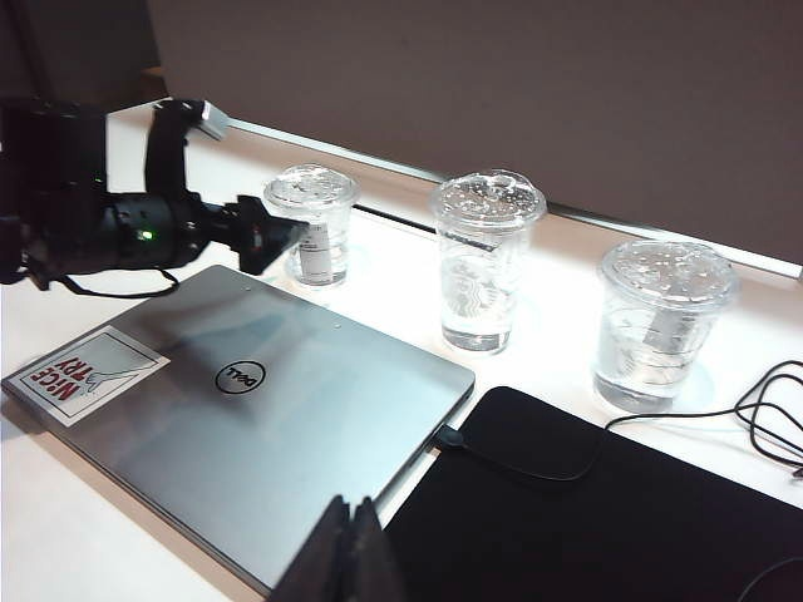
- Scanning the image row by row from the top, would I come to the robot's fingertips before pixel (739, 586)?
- Yes.
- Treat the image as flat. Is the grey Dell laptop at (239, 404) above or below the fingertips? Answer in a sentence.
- The grey Dell laptop at (239, 404) appears above the fingertips in the image.
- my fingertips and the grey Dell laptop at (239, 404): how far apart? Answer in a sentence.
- Measured from the fingertips, the grey Dell laptop at (239, 404) is 37.5 centimetres away.
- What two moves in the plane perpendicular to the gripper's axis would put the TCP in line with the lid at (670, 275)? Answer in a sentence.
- The in-plane displacement from the gripper axis to the lid at (670, 275) amounts to 19.4 centimetres to the right and 12.2 centimetres down.
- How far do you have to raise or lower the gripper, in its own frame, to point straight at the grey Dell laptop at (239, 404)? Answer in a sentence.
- For the arm to point straight at the grey Dell laptop at (239, 404), its up/down shift in the end effector's frame is 22.2 centimetres down.
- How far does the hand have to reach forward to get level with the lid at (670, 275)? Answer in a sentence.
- Only counting the approach direction, the lid at (670, 275) is forward of the fingertip plane by 30.8 centimetres.
